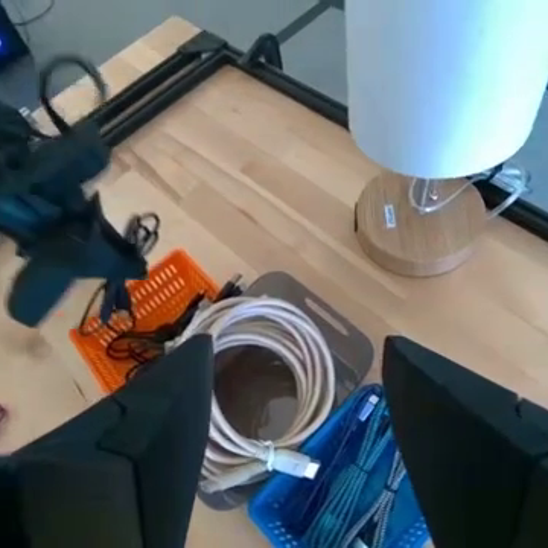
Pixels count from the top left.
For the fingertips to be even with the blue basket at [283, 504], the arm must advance 23.8 cm.
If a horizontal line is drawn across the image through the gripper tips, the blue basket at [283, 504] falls below it.
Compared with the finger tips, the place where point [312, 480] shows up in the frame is lower.
